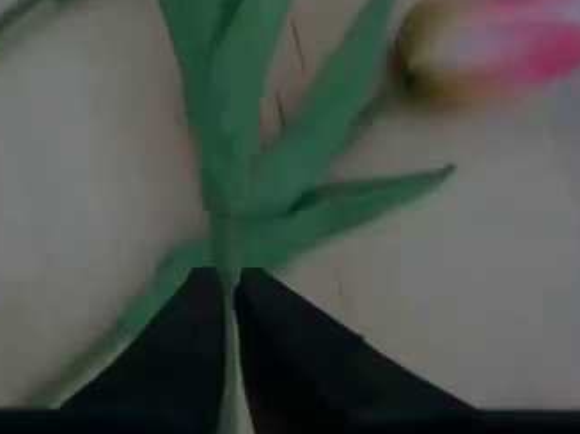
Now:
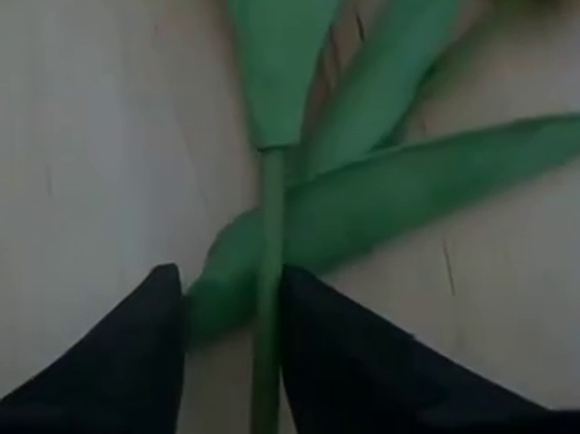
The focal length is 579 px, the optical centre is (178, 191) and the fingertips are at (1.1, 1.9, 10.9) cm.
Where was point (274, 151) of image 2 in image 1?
[232, 217]
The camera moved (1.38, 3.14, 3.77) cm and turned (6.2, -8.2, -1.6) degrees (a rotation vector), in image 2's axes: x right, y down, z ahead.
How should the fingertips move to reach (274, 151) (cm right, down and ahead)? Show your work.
Same point in image 1: (232, 217)
Lens distortion: small
With the camera's turn undone = (232, 217) rotated by (-6.2, 8.2, 1.6) degrees = (317, 285)
Shift in y = 285 - 151 = 134 px
Pixels from centre = 285 - 191 = 94 px
Depth = (focal length * move down - pixels from centre * move ahead) / shift = (579 * 3.14 - 94 * 3.77) / 134 = (1818.06 - 354.38) / 134 = 1463.68 / 134 = 10.9 cm
Right of the camera = (x - centre x) * depth / focal length = (274 - 178) * 10.9 / 579 = 1.8 cm
Down from the camera = (y - centre y) * depth / focal length = (151 - 191) * 10.9 / 579 = -0.8 cm
From the fingertips = (right, down, depth) - fingertips = (1.8, -0.8, 10.9) - (1.1, 1.9, 10.9) = (0.7, -2.7, 0.0) cm
Between the fingers? no
